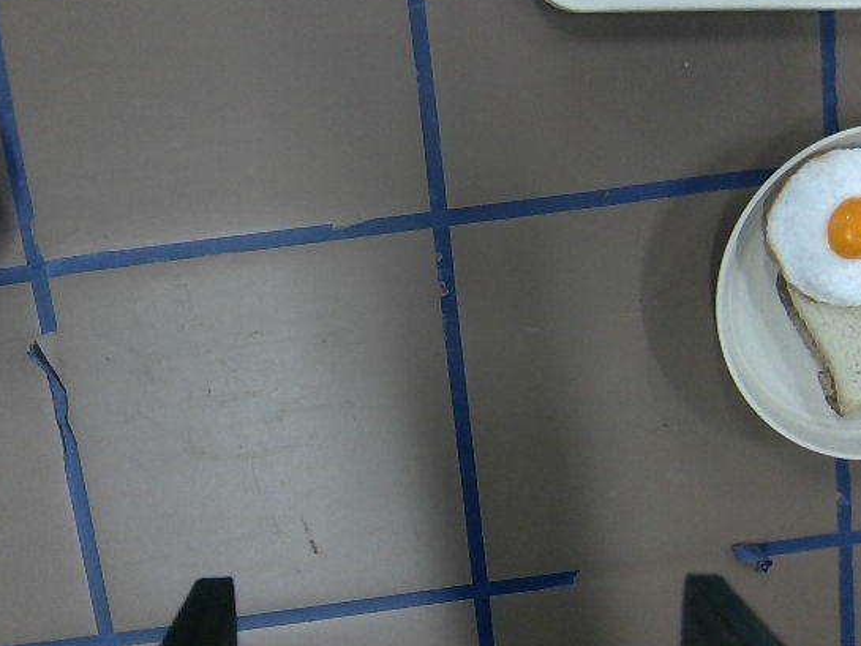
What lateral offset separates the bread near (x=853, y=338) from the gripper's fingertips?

Right by 26.0 cm.

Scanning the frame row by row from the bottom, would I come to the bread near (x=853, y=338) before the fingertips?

No.

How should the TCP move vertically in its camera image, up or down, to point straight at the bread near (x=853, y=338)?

Up.

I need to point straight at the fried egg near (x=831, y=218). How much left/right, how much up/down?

Right by 23.4 cm / up by 9.3 cm.

